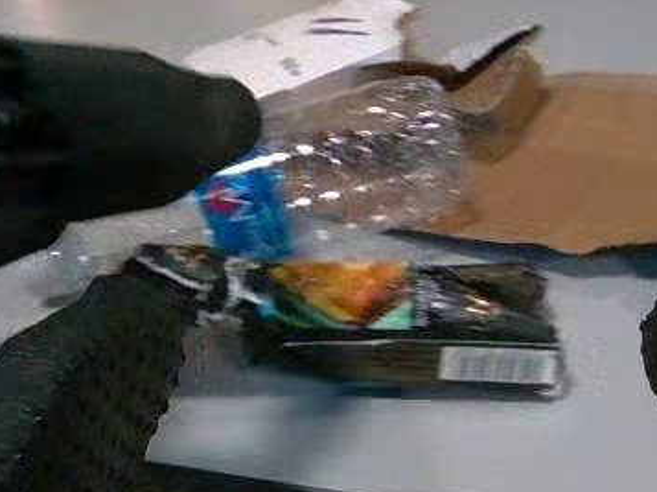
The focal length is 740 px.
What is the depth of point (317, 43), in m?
0.377
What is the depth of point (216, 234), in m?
0.237
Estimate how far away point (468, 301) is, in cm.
19.4
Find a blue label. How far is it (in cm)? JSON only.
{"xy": [243, 207], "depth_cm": 23.3}
